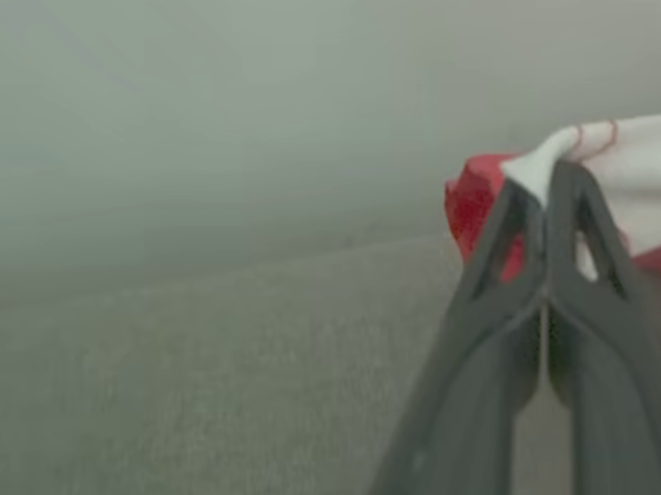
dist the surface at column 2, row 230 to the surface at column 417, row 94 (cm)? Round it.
20
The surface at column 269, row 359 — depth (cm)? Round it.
31
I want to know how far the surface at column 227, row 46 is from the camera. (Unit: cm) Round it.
34
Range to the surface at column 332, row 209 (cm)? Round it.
41
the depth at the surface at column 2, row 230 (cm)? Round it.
40
